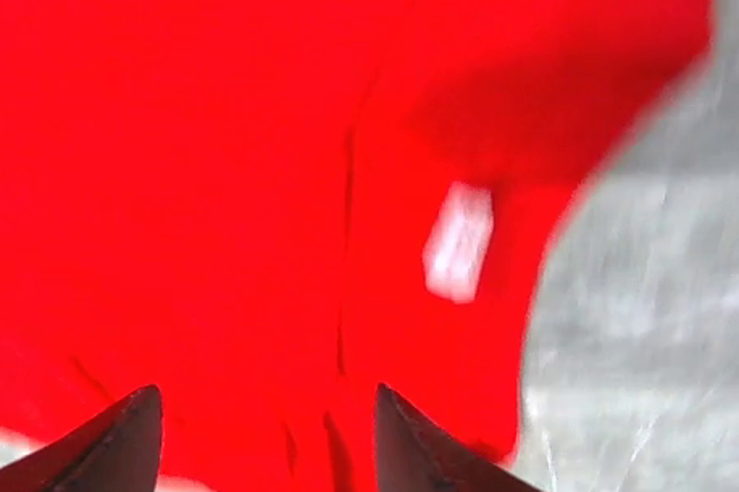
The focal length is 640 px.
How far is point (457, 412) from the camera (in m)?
0.242
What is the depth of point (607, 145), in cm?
18.8
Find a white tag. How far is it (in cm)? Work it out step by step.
Position in the image: (459, 241)
Opposite edges: (443, 297), (471, 187)
Apparent size = sqrt((471 - 443)^2 + (297 - 187)^2) = 114 px
Physical size: about 3.6 cm
Distance = focal length * physical size / apparent size = 640 * 3.6 / 114 = 20.2 cm
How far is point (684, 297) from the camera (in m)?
0.208
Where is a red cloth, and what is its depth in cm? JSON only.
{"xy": [71, 173], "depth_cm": 22.9}
